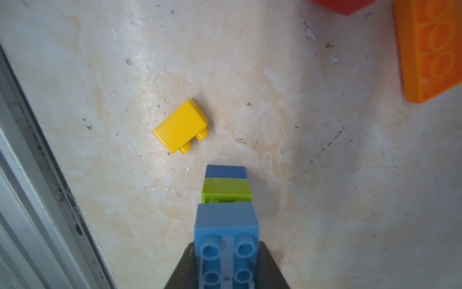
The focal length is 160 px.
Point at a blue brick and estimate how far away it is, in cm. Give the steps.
Pixel: (233, 172)
Edge pixels: (206, 170), (245, 172)
Span in pixels = √((245 − 206)² + (172 − 170)²) = 39 px
Physical span ≈ 3.0 cm
Distance = focal length × physical span / span in pixels = 160 × 3.0 / 39 = 12.3 cm
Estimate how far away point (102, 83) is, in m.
0.109
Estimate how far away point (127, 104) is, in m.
0.114
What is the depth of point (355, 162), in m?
0.134
